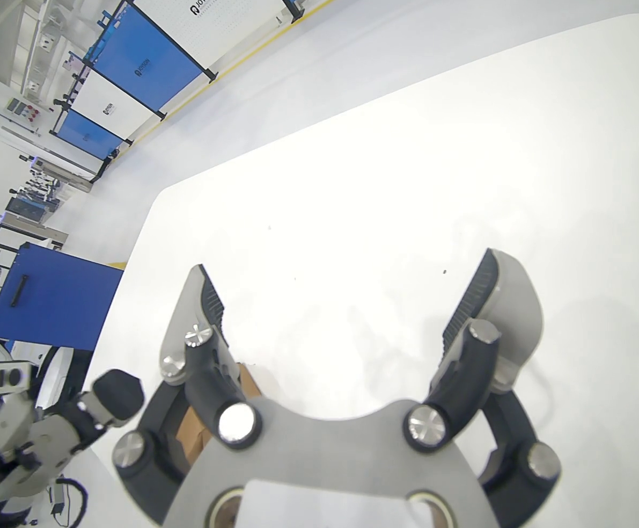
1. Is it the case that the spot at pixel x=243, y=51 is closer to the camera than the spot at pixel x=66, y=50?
Yep
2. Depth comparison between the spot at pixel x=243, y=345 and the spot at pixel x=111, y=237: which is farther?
The spot at pixel x=111, y=237, it's more distant.
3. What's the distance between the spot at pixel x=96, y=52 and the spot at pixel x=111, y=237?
My estimate is 2.52 meters.
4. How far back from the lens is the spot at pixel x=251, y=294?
It's about 0.36 meters away.
